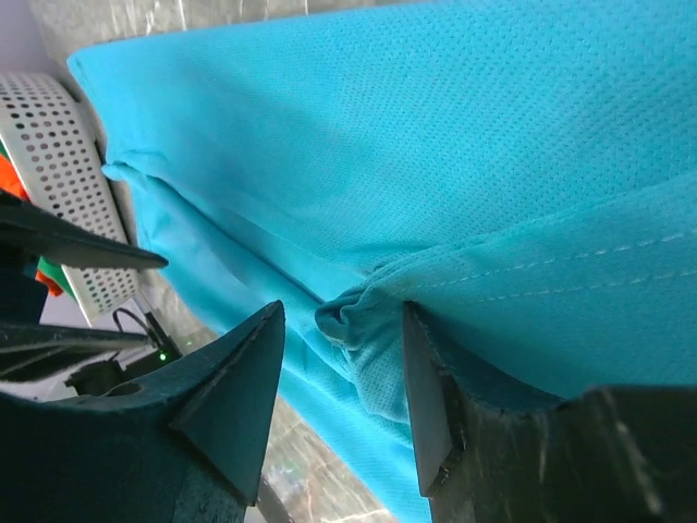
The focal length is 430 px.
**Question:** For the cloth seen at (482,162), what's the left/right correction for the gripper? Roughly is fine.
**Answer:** right: 4 centimetres

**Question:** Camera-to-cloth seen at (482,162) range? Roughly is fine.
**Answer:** 11 centimetres

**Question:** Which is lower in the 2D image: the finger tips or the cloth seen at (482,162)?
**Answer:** the finger tips

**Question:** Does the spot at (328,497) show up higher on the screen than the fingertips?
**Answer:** no

